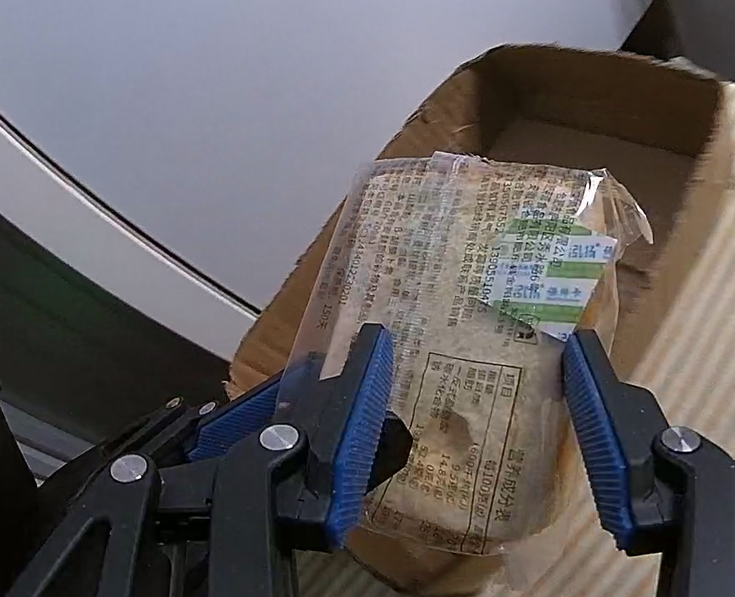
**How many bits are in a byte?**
Eight bits.

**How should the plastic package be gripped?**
Gently, without crushing it.

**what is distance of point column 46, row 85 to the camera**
roughly 9 inches

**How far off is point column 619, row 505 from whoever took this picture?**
roughly 3 inches

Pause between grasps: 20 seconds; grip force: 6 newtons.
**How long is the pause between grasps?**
20 seconds

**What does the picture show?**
A black gripper with blue pads is around a clear plastic food package with printed Chinese text, above an open cardboard box.

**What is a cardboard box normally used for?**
Storing or shipping things.

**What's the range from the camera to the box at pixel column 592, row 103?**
roughly 11 inches

